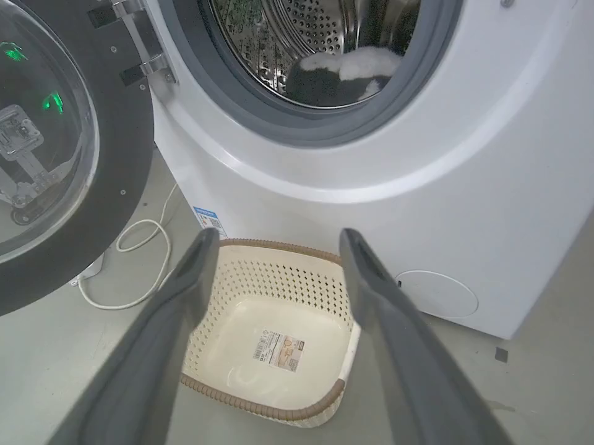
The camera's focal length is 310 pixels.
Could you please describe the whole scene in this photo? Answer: A white front-loading washing machine stands with its round door open and some dark and white laundry inside. An empty cream basket with a brown rim sits on the grey floor in front of it, with a white cable lying to the left. Two blurry grey gripper fingers reach in from the bottom of the picture.
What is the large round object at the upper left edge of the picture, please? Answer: It is the open door of a front-loading washing machine.
Compute the depth of the surface at 16,394 in camera coordinates. Answer in a sentence. Answer: In camera coordinates, the surface at 16,394 has a depth of 21.4 inches.
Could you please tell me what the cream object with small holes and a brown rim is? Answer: It is a plastic laundry-style basket.
